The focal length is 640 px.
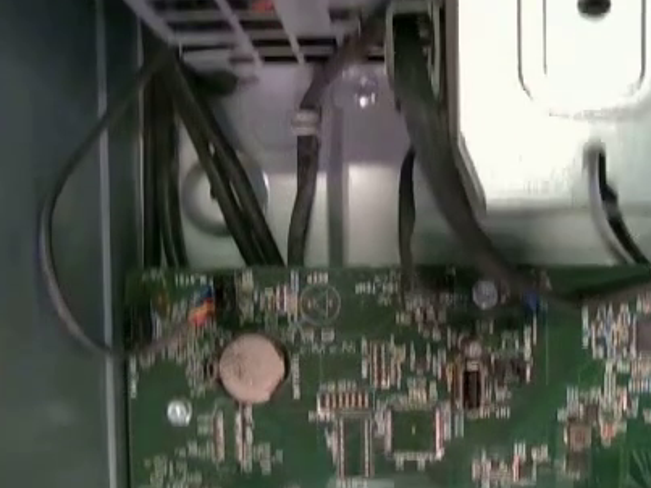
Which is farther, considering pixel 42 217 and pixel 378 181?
pixel 378 181

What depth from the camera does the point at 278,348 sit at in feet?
0.634

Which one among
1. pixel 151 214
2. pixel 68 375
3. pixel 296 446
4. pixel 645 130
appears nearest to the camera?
pixel 645 130

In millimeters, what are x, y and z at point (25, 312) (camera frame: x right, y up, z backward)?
(-70, -16, -155)

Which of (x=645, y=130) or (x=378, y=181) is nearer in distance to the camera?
(x=645, y=130)

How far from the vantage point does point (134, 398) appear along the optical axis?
0.201 m

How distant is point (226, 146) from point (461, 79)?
0.359 ft

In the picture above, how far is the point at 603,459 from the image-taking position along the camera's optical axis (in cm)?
18.5

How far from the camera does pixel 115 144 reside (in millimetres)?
205

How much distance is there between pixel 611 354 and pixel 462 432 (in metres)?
0.051

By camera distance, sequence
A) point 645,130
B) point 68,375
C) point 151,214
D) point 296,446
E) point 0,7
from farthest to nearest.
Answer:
point 151,214 → point 296,446 → point 68,375 → point 0,7 → point 645,130

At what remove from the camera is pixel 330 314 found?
0.196 m

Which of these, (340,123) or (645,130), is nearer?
(645,130)

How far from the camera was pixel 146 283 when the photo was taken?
202 mm

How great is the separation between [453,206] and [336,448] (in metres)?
0.100

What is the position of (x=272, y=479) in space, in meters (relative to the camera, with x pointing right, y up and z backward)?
(-0.017, -0.073, -0.195)

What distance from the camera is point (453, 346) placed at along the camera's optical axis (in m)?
0.191

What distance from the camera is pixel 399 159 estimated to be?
210 millimetres

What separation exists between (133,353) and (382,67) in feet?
0.381

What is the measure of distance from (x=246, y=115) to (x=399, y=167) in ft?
0.176

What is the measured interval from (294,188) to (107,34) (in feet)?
0.229

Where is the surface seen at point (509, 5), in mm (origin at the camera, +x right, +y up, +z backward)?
(32, 42, -114)

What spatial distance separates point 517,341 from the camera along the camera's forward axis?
19.0 cm
